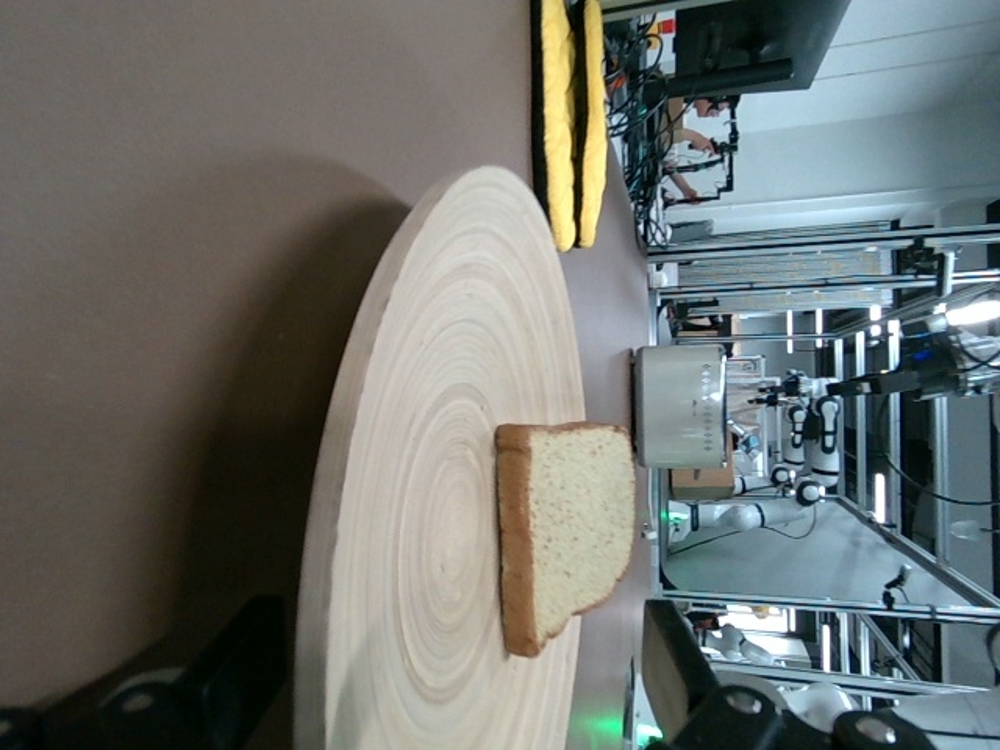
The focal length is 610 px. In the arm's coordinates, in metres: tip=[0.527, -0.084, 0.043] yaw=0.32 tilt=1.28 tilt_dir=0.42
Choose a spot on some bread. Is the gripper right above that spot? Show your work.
Bread: pixel (569, 525)
Where the gripper would land: (370, 601)
Offset right in the picture ≈ 0.177 m
Offset up in the picture ≈ -0.018 m (measured in the arm's xy plane; from this camera angle, the point appears above the landing spot)
Picture right, in the arm's axes = (cos(yaw), sin(yaw)) = (cos(0.32), sin(0.32)) = (0.949, 0.315)
Picture up, in the arm's axes = (-sin(yaw), cos(yaw)) = (-0.315, 0.949)
Move = offset right × picture right + offset up × picture up = 0.177 × (0.949, 0.315) + (-0.018) × (-0.315, 0.949) = (0.174, 0.039) m
Target = tip + move = (0.527, -0.084) + (0.174, 0.039) = (0.701, -0.045) m
Length of the move = √(0.174² + 0.039²) = 0.178 m
Lined up (within 0.02 m)? 0.178 ≥ 0.02, so no
